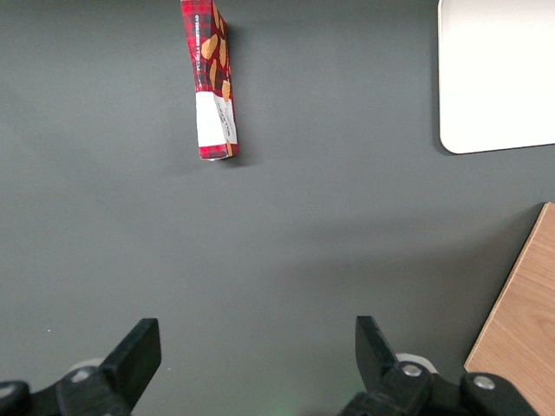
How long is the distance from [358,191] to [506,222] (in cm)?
27.6

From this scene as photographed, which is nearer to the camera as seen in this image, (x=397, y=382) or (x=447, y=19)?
(x=397, y=382)

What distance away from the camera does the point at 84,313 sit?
2.101ft

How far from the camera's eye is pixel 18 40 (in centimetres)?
54.5

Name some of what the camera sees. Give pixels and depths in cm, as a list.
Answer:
- tray (499,78): 55.3 cm
- red cookie box (210,82): 46.8 cm

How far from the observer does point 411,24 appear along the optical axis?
539 millimetres

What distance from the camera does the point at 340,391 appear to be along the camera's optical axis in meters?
0.672

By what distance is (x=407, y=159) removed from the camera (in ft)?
1.907

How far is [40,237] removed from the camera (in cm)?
61.1

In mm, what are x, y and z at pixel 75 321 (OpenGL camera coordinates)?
(-395, -209, -644)

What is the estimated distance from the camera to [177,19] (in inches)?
21.23

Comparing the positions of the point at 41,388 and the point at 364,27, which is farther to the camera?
the point at 41,388

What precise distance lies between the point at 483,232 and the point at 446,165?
145 millimetres

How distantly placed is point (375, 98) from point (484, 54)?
0.611 ft

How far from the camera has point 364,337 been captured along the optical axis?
0.128 m

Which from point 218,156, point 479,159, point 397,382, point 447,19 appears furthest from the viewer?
point 479,159

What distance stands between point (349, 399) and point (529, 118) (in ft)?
2.022

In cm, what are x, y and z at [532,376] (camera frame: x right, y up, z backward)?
(37.1, -24.2, -49.4)
